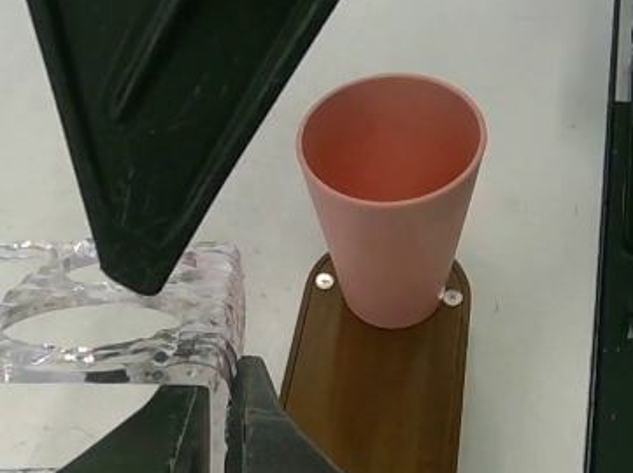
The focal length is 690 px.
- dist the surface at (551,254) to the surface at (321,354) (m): 0.170
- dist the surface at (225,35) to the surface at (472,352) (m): 0.331
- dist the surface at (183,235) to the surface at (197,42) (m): 0.036
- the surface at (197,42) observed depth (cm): 12.8
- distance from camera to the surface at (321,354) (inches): 15.8
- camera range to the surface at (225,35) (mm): 129
